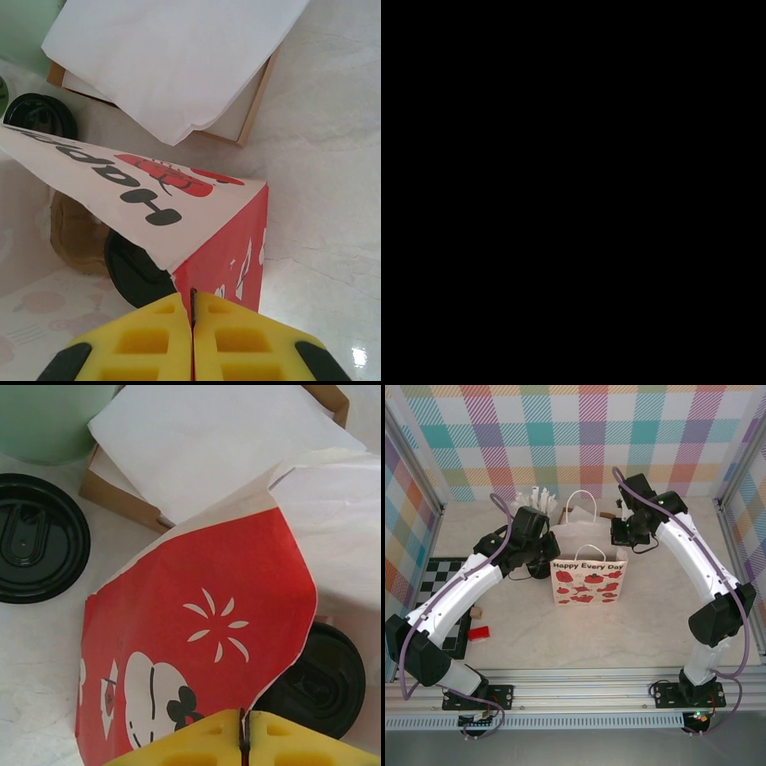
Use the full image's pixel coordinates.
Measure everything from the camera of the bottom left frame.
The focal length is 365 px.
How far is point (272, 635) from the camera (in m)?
0.094
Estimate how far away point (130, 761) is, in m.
0.067
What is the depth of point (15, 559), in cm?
26.4
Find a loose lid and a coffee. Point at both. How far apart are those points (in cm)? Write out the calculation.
Loose lid: pixel (18, 537), depth ≈ 26.4 cm
Coffee: pixel (318, 680), depth ≈ 24.3 cm
Difference across the image ≈ 23.7 cm
Depth difference = 26.4 - 24.3 = 2.1 cm
Distance = √(difference across the image² + depth difference²) = √(23.7² + 2.1²) = 23.8 cm
